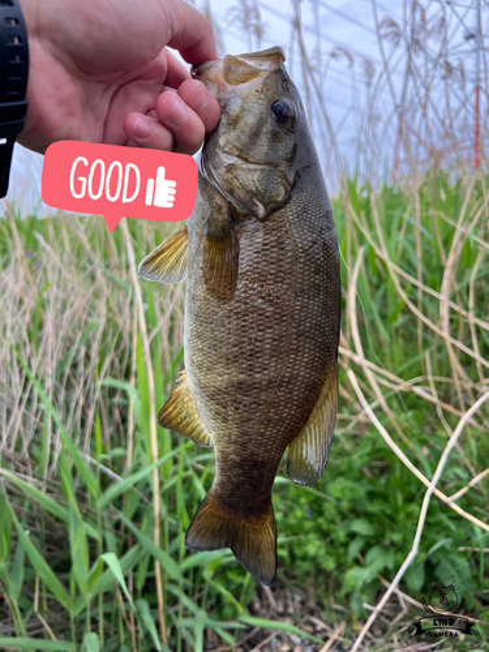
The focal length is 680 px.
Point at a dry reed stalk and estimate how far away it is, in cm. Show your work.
Position in the image: (154, 429)
Endpoints: (127, 218), (166, 640)
Span in the image = √((166 − 127)² + (640 − 218)²) = 424 px
Physical span ≈ 45.0 cm
Depth = focal length × physical span / span in the image = 680 × 45.0 / 424 = 72.2 cm
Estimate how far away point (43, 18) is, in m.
0.56
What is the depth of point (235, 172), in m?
0.56
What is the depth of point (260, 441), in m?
0.54
